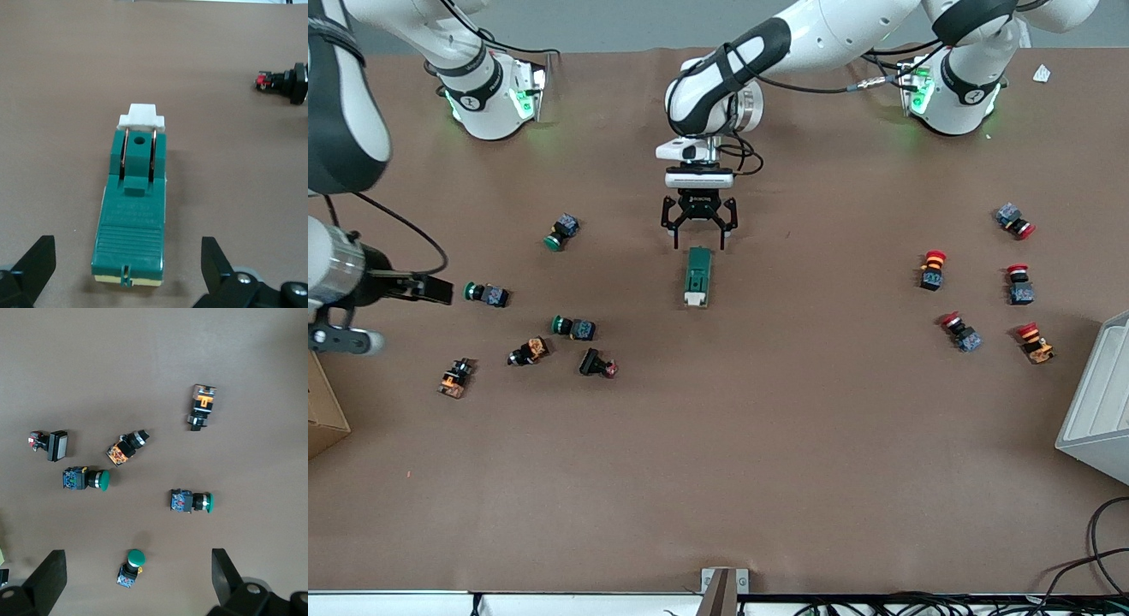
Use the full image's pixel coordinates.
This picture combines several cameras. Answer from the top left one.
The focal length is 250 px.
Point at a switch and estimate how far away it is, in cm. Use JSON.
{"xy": [132, 219], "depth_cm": 16.4}
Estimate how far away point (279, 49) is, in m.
0.429
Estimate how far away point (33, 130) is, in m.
0.264
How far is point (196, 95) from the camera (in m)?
0.323
